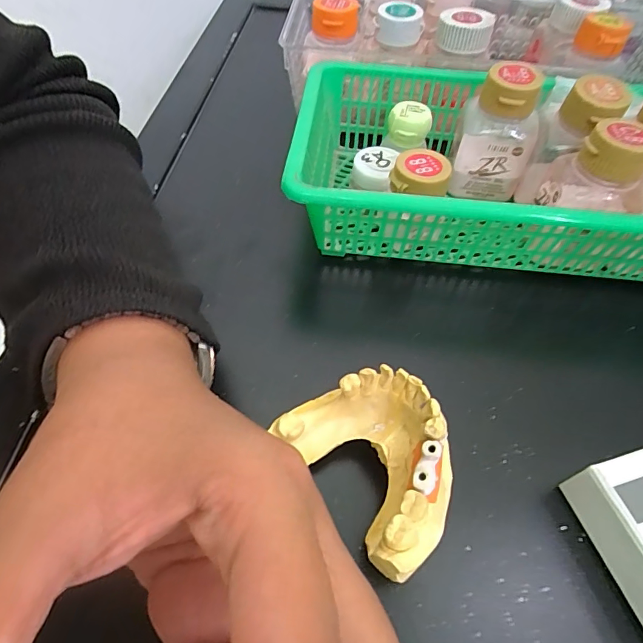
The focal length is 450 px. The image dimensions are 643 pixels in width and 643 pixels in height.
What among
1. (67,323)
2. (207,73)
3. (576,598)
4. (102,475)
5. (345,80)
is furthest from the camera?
(207,73)

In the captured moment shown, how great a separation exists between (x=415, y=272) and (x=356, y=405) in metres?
0.106

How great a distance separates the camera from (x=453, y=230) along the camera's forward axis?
0.225m

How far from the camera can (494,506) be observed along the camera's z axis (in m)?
0.181

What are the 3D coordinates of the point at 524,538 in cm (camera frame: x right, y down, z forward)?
(7.9, 8.5, 17.4)

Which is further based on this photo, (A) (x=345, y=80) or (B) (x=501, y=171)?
(A) (x=345, y=80)

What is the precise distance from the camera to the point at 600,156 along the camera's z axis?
0.207 meters

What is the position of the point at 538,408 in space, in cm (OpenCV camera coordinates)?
(13.7, 5.5, 28.1)

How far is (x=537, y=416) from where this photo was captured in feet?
0.925

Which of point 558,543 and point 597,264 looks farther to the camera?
point 597,264

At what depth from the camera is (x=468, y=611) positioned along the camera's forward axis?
0.159 metres

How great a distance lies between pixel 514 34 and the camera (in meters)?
0.352

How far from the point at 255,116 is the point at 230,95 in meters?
0.032

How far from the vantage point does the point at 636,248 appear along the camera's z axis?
0.222m

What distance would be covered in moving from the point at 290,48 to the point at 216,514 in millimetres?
278

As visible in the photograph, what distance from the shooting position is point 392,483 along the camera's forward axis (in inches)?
6.71

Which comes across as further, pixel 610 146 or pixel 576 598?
pixel 610 146

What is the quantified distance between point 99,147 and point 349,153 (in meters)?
0.161

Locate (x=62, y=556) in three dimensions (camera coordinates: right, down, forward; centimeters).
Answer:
(-5.0, 4.6, 8.6)

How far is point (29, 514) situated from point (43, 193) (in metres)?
0.137

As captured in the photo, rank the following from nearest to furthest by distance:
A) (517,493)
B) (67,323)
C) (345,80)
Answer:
(67,323), (517,493), (345,80)

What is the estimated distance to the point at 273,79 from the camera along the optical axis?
451mm

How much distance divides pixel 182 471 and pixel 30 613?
0.112 feet
